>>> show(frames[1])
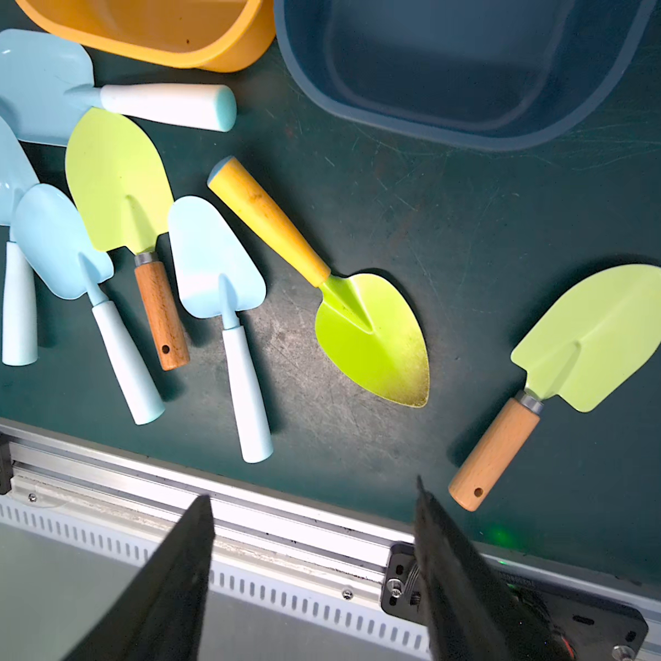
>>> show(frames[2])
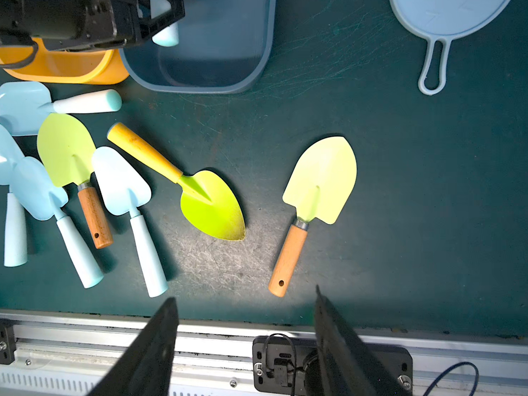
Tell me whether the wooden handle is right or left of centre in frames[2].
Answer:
left
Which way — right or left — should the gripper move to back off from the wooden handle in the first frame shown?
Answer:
left
